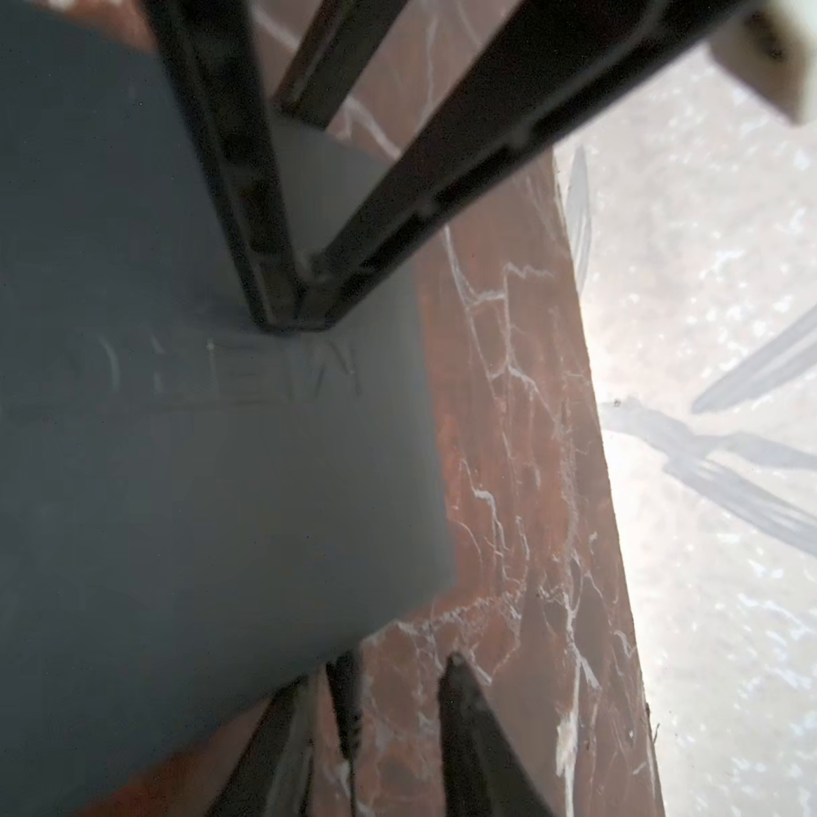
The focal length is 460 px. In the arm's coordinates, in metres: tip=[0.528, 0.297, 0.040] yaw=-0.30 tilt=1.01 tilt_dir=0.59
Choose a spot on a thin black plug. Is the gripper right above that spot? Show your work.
Thin black plug: at (344, 696)
Going straight down, the gripper lands at: (355, 671)
Gap right in the image ≈ 0.000 m
Gap up in the image ≈ -0.005 m
Image right, in the arm's axes = (cos(yaw), sin(yaw)) = (cos(-0.30), sin(-0.30)) = (0.955, -0.296)
Image up, in the arm's axes = (-sin(yaw), cos(yaw)) = (0.296, 0.955)
Move = gap right × image right + gap up × image up = 0.000 × (0.955, -0.296) + (-0.005) × (0.296, 0.955) = (-0.001, -0.005) m
Goal = tip + move = (0.528, 0.297) + (-0.001, -0.005) = (0.527, 0.292) m
Length of the move = √((-0.001)² + (-0.005)²) = 0.005 m
Lined up (within 0.02 m)? 0.005 < 0.02, so yes
